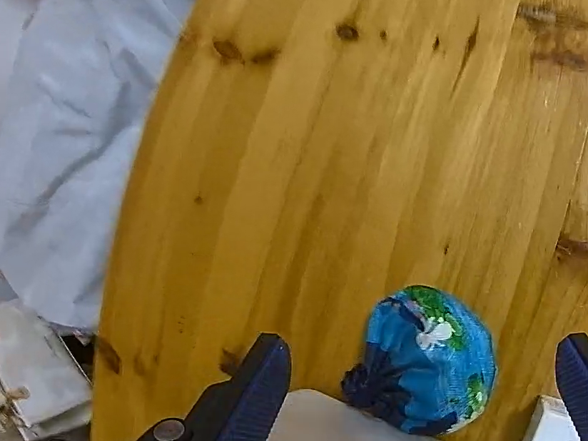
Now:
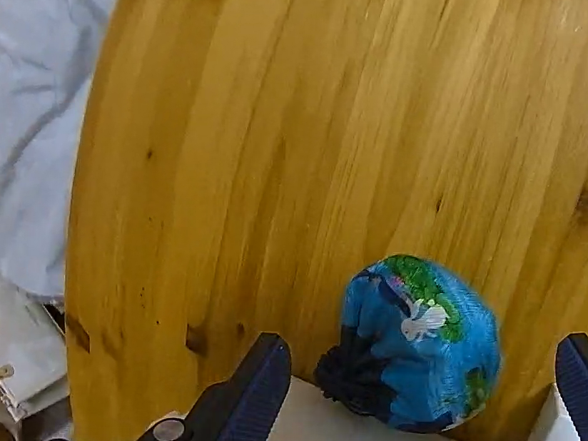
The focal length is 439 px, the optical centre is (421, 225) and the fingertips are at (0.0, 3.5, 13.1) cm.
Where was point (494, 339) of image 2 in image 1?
[491, 354]
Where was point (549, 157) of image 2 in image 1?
[534, 209]
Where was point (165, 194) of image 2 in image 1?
[211, 234]
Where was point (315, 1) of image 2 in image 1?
[348, 82]
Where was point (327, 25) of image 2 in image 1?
[358, 102]
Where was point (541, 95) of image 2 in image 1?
[528, 161]
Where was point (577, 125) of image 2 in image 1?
[556, 184]
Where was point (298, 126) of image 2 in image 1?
[334, 183]
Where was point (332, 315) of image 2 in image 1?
[358, 337]
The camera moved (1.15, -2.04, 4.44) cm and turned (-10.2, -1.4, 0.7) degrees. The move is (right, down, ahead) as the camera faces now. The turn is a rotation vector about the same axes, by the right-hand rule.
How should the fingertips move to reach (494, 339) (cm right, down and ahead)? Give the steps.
Same point in image 1: (491, 354)
Lens distortion: small
Corrected for the turn = (491, 354) rotated by (10.2, 1.4, -0.7) degrees = (500, 272)
Parallax in y = 272 − 339 = -67 px
Pixels from centre = 272 − 225 = 47 px
Depth = (focal length × move down − pixels from centre × move ahead) / parallax = (439 × (-2.04) − 47 × 4.44) / (-67) = (-895.56 − 208.68) / (-67) = -1104.24 / (-67) = 16.5 cm
Right of the camera ≈ 2.8 cm
Down from the camera ≈ 4.4 cm
From the fingertips = (right, down, depth) − fingertips = (2.8, 4.4, 16.5) − (0.0, 3.5, 13.1) = (2.8, 0.9, 3.4) cm
Between the fingers? no
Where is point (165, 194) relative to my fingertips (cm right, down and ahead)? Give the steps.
Same point in image 1: (211, 234)
Lens distortion: too large to triangulate
Depth by eye ≈ 19.5 cm
Right of the camera ≈ -13.0 cm
Down from the camera ≈ -1.6 cm
From the fingertips = (right, down, depth) − fingertips = (-13.0, -1.6, 19.5) − (0.0, 3.5, 13.1) = (-13.0, -5.1, 6.4) cm
Between the fingers? no
